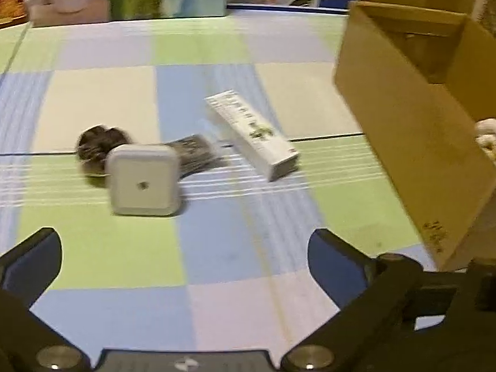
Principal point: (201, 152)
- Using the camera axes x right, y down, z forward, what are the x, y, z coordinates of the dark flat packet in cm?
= [0.9, 2.8, 44.0]
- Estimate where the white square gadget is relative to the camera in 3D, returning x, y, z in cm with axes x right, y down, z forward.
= [-3.8, 5.2, 38.3]
